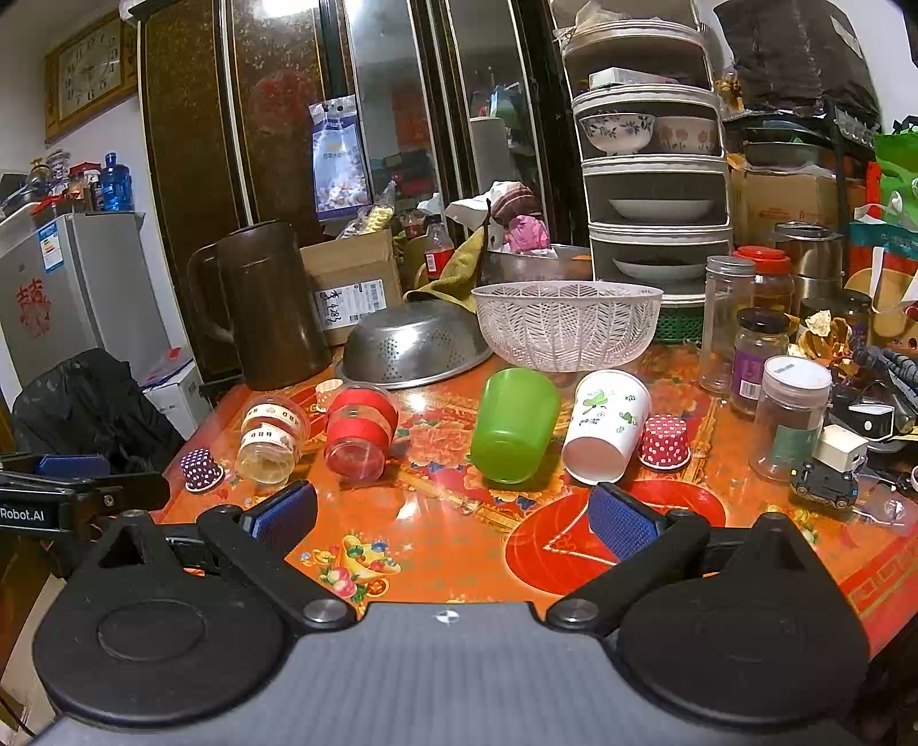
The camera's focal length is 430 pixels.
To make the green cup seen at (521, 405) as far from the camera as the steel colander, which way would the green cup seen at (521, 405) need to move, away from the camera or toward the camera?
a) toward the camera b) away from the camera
b
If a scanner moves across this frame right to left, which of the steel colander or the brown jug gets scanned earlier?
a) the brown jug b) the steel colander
b
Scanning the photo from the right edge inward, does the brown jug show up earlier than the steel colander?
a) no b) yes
a
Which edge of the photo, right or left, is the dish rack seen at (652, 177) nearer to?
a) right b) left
a
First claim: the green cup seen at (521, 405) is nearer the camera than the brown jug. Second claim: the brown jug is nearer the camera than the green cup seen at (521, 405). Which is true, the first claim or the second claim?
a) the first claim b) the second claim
a
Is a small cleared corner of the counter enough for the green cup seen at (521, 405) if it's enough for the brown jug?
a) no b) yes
b
